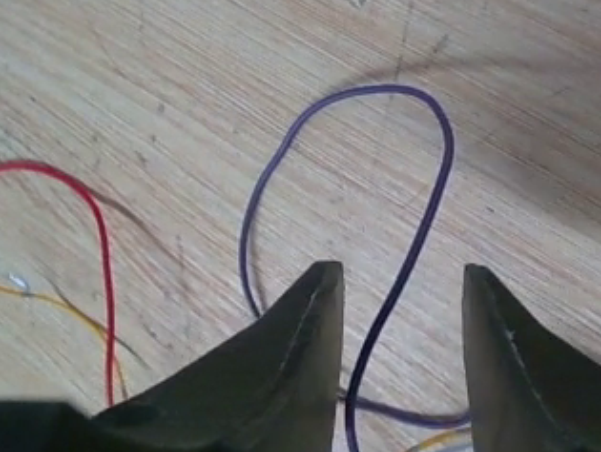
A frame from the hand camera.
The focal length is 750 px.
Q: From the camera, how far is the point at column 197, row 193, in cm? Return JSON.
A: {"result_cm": 20.9}
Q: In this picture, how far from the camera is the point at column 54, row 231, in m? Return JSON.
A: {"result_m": 0.244}
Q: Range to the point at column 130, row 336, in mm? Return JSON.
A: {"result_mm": 238}
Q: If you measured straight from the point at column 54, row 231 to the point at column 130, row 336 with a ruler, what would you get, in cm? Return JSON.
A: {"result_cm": 4.0}
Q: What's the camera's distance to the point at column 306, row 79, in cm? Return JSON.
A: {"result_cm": 18.1}
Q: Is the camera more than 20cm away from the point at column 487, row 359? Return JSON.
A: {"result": false}
